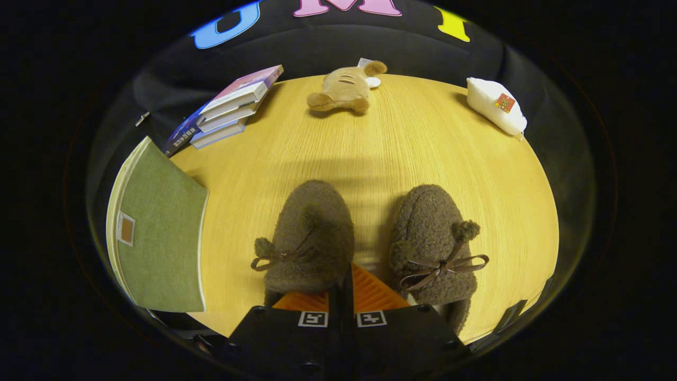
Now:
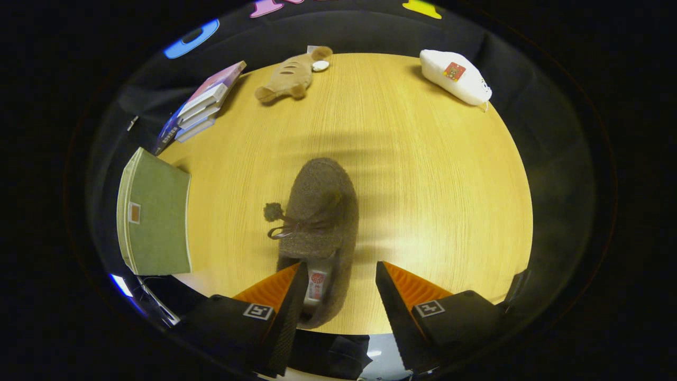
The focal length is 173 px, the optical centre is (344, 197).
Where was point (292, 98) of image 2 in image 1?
[351, 112]
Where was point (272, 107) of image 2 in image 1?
[326, 120]
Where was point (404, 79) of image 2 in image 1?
[454, 106]
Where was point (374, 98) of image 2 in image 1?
[438, 124]
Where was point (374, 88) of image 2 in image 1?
[433, 113]
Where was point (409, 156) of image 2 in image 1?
[483, 186]
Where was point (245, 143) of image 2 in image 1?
[295, 158]
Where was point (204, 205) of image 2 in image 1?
[229, 233]
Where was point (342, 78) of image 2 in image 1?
[398, 99]
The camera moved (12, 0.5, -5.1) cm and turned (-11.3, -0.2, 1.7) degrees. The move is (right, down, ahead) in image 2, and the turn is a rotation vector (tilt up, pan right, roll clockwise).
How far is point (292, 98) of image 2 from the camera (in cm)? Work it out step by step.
Same point in image 1: (351, 112)
Lens distortion: too large to triangulate
Estimated depth ≈ 31.2 cm
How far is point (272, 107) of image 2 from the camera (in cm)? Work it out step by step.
Same point in image 1: (326, 120)
Lens distortion: too large to triangulate
Estimated depth ≈ 31.2 cm
